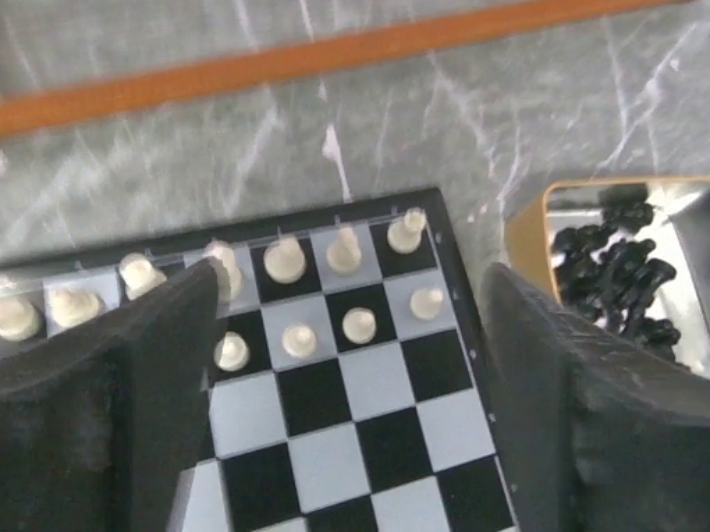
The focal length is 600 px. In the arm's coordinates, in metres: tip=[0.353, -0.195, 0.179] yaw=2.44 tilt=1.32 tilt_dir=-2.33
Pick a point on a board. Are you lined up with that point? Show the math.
Board: pixel (347, 444)
Going straight down, the gripper lands at: (299, 367)
Offset right in the image ≈ 0.024 m
Offset up in the image ≈ -0.033 m
Image right, in the arm's axes = (cos(yaw), sin(yaw)) = (cos(2.44), sin(2.44)) = (-0.764, 0.645)
Image up, in the arm's axes = (-sin(yaw), cos(yaw)) = (-0.645, -0.764)
Move = offset right * image right + offset up * image up = 0.024 * (-0.764, 0.645) + (-0.033) * (-0.645, -0.764) = (0.003, 0.041) m
Goal = tip + move = (0.353, -0.195) + (0.003, 0.041) = (0.356, -0.154) m
Length of the move = sqrt(0.003^2 + 0.041^2) = 0.041 m
Lined up (within 0.02 m)? 0.041 >= 0.02, so no
